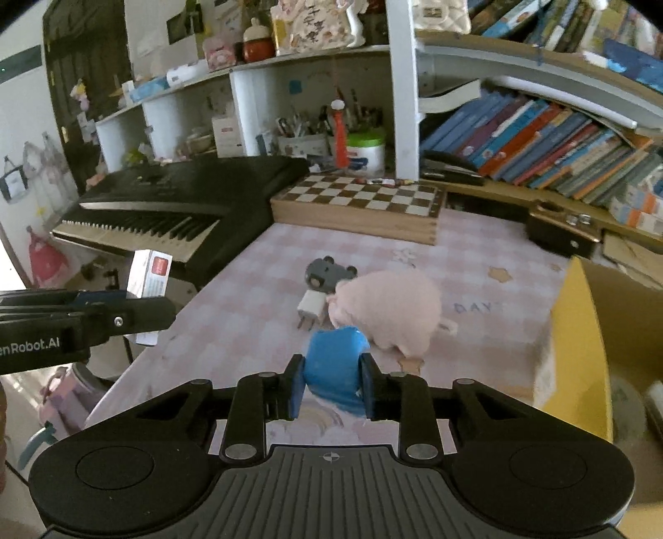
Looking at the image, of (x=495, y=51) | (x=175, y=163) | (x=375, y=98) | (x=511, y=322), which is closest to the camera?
(x=511, y=322)

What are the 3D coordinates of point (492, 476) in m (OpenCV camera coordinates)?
(0.031, 0.036, 0.045)

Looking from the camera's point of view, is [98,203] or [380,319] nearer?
[380,319]

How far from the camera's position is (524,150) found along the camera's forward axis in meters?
0.481

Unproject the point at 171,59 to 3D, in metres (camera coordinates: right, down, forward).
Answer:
(-0.575, -0.809, 0.766)

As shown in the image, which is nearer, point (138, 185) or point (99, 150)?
point (138, 185)

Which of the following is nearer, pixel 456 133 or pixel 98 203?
pixel 456 133

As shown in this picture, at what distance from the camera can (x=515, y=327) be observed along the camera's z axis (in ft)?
1.016

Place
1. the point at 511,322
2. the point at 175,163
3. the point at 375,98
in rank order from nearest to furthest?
1. the point at 511,322
2. the point at 375,98
3. the point at 175,163

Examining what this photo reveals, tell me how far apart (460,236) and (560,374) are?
314 millimetres

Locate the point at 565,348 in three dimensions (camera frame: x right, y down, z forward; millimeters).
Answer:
(188, 50, 196)

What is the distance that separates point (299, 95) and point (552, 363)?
2.957ft

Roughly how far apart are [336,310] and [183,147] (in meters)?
0.920

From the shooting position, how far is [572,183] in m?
0.470

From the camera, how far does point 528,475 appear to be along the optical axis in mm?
43

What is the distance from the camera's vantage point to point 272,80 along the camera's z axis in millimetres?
719

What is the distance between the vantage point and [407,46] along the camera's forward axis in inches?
15.25

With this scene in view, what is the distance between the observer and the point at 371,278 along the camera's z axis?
295 millimetres

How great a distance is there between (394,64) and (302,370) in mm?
518

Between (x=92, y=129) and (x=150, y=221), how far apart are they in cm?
145.3

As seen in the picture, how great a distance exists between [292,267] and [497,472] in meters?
0.406

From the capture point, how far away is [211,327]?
355mm

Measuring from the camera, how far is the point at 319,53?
0.468 meters
